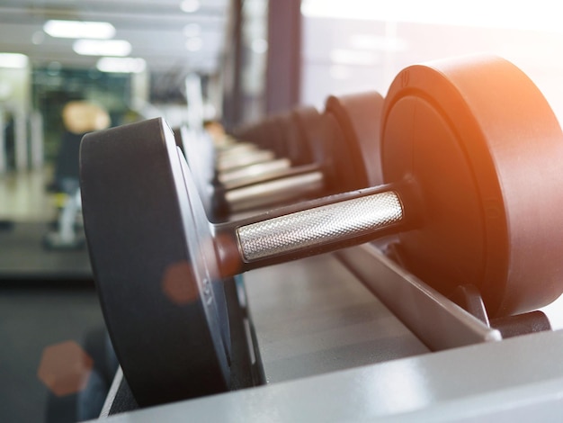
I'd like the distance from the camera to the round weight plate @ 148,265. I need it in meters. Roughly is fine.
0.46

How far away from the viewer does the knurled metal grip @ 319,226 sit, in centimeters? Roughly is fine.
54

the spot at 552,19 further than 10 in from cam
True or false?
True.

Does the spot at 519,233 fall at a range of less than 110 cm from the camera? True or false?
True.

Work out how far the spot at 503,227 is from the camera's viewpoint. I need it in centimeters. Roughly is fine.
50

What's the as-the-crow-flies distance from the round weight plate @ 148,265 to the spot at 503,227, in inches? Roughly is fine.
8

